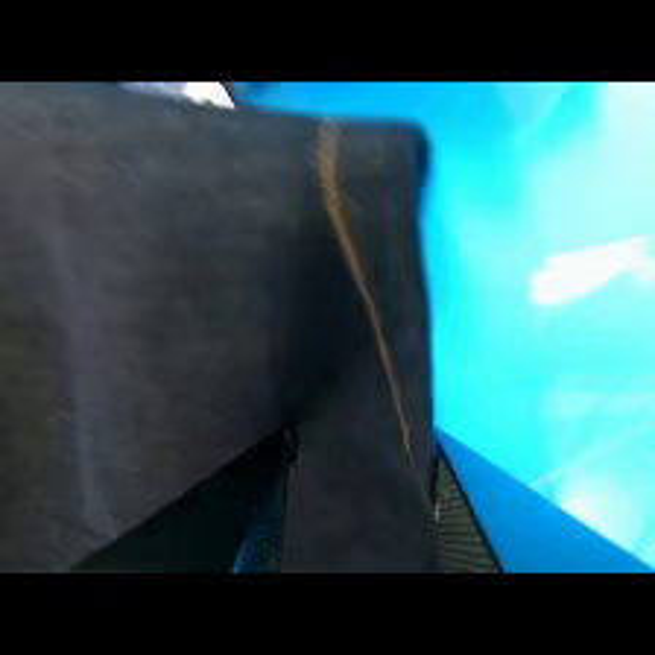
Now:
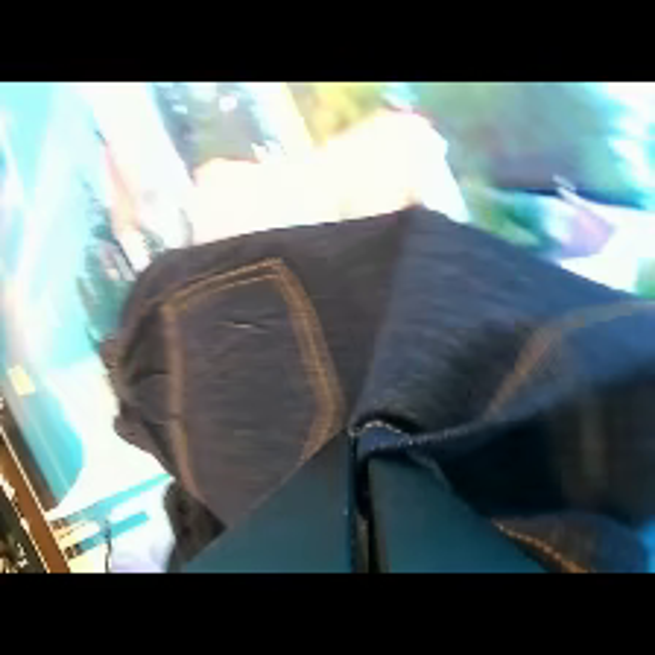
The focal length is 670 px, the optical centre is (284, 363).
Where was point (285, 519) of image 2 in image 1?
on the gripper
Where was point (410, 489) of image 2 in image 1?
on the gripper
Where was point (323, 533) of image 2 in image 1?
on the gripper
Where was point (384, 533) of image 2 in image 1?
on the gripper
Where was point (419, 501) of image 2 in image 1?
on the gripper
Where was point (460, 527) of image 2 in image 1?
on the gripper
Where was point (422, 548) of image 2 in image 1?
on the gripper
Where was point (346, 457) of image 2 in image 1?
on the gripper
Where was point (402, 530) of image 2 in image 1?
on the gripper
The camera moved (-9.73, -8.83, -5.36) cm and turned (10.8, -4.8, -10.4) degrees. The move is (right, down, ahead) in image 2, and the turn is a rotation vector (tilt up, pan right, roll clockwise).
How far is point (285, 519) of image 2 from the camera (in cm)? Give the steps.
In image 1: it moves with the camera, so can't triangulate
Depth ≈ 11.2 cm
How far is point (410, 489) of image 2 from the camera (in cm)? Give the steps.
In image 1: it moves with the camera, so can't triangulate
Depth ≈ 12.3 cm
